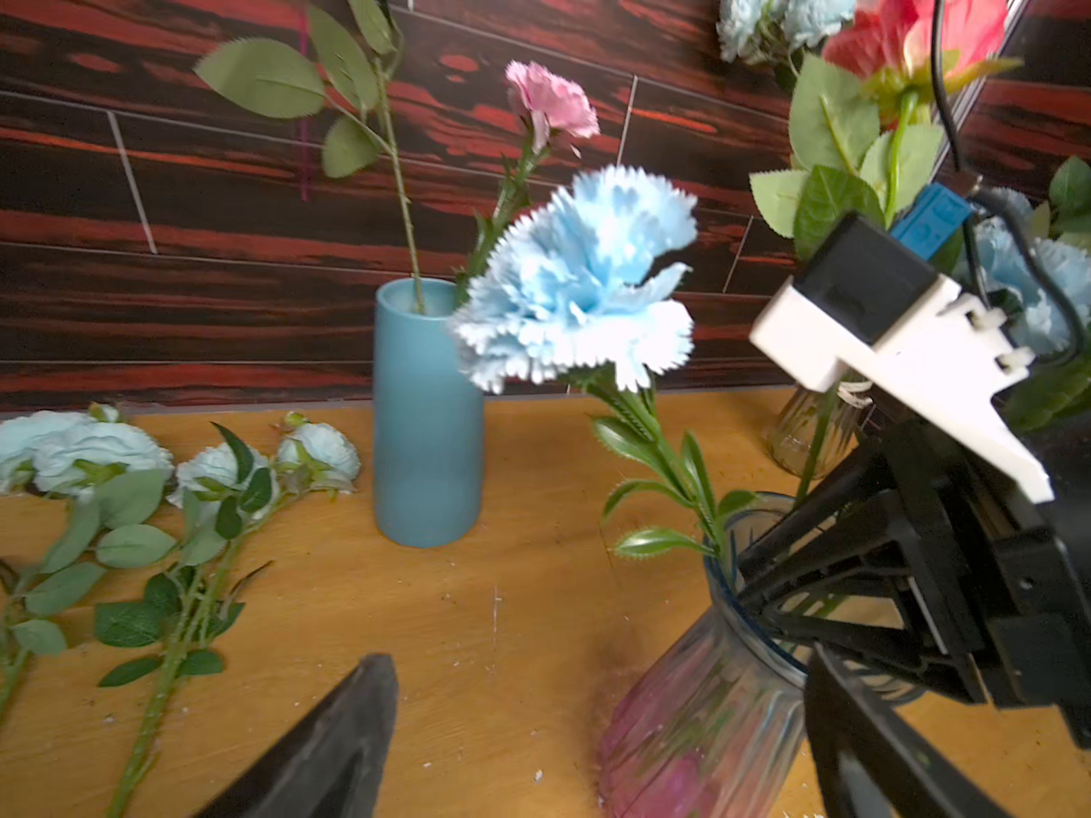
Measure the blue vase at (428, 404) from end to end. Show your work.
Actual size ≈ 22.0 cm
Edge pixels: (428, 279), (428, 547)
Apparent size = 547 − 279 = 268 px
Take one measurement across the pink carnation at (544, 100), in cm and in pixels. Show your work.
Actual size ≈ 5.1 cm
Edge pixels: (515, 109), (583, 90)
Apparent size = √((583 − 515)² + (109 − 90)²) = 71 px
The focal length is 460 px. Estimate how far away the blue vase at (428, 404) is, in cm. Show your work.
Distance from the camera = focal length × actual size / apparent size = 460 × 22.0 / 268 = 37.8 cm
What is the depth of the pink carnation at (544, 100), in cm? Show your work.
Distance from the camera = focal length × actual size / apparent size = 460 × 5.1 / 71 = 33.0 cm
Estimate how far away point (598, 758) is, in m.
0.32
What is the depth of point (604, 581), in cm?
43.5
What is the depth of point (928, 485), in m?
0.15
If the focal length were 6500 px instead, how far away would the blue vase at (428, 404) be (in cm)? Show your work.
Distance from the camera = focal length × actual size / apparent size = 6500 × 22.0 / 268 = 533.6 cm
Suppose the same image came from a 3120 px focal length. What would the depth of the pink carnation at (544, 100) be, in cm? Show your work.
Distance from the camera = focal length × actual size / apparent size = 3120 × 5.1 / 71 = 224.1 cm
